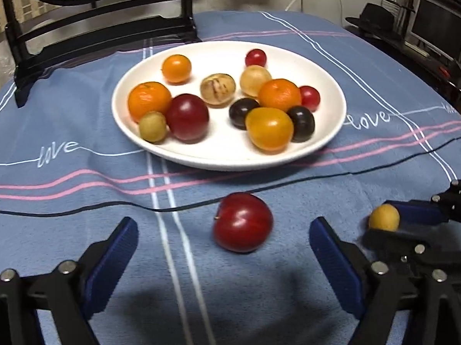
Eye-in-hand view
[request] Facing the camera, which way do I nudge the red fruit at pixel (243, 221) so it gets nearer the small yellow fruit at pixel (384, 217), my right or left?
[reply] left
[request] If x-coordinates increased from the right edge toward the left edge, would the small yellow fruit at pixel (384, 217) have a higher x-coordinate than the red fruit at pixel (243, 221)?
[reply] no
